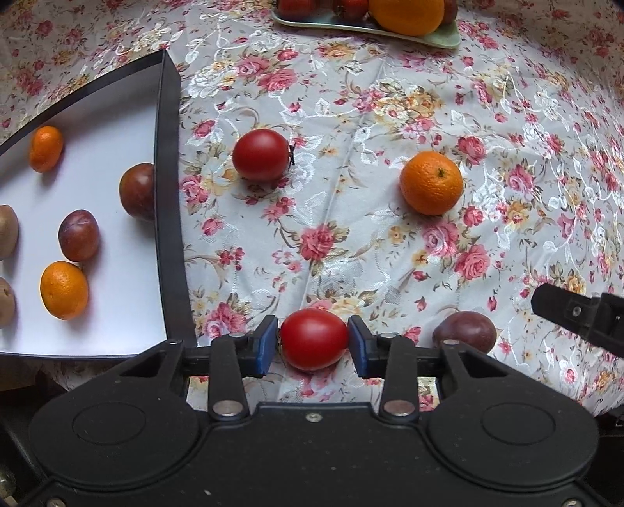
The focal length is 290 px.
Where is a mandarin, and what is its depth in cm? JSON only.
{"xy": [429, 180], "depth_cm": 15.4}
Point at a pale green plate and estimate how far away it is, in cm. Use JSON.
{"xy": [447, 38], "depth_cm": 20.7}
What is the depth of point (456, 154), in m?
0.186
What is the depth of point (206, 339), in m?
0.167
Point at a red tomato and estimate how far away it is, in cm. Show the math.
Pixel: (312, 335)
Opposite edges: (310, 308), (318, 369)
Span in pixels = √((318 - 310)² + (369 - 308)²) = 62 px
Physical span ≈ 3.1 cm
Distance from the camera = focal length × physical span / span in pixels = 290 × 3.1 / 62 = 14.5 cm
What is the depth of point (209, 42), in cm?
20.6
